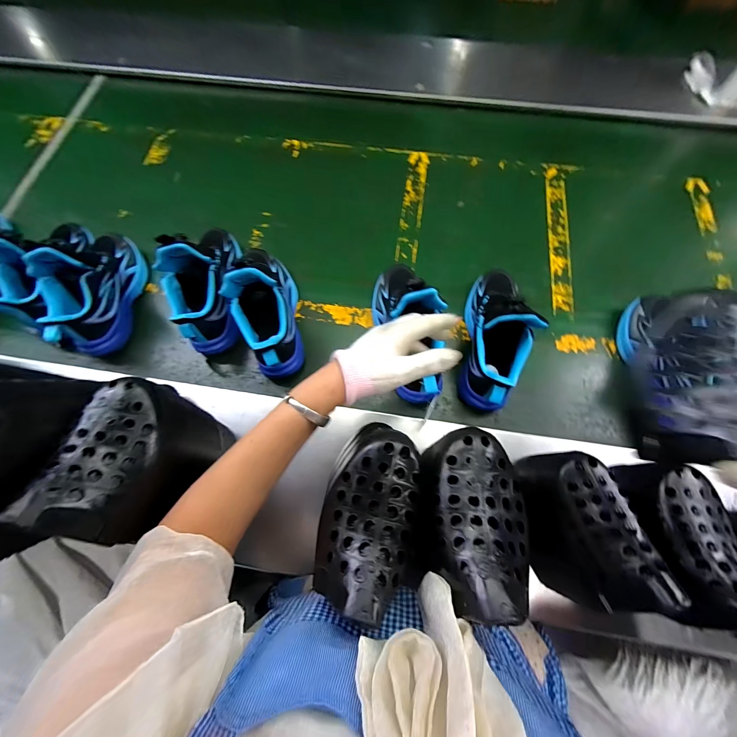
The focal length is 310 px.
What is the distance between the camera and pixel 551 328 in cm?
56.2

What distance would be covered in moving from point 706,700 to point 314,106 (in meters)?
1.256

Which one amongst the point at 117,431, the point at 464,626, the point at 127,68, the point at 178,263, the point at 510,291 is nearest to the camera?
the point at 464,626

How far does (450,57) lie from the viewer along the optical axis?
2.717 ft

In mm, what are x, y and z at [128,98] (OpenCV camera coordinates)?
(-604, -678, 786)

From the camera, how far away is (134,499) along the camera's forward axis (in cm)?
28.9

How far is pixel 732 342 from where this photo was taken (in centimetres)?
23.5

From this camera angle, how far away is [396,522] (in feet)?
0.856

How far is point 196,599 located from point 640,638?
0.521m

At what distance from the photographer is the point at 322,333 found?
57.4cm

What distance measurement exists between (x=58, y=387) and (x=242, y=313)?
226 millimetres

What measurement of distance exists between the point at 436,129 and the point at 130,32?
931mm

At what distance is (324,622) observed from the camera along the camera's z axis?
0.835ft

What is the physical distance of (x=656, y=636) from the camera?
39.5 centimetres

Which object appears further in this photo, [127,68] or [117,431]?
[127,68]

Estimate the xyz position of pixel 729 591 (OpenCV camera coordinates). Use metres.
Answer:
(0.333, 0.206, 0.289)

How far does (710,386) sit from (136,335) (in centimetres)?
77.5

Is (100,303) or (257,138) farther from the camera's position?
(257,138)

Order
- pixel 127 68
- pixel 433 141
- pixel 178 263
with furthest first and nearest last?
pixel 127 68
pixel 433 141
pixel 178 263

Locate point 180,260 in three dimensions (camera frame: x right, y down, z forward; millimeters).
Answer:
(-292, -167, 486)

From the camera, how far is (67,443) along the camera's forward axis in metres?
0.278

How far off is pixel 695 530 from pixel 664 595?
8.1 cm

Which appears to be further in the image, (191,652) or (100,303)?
(100,303)
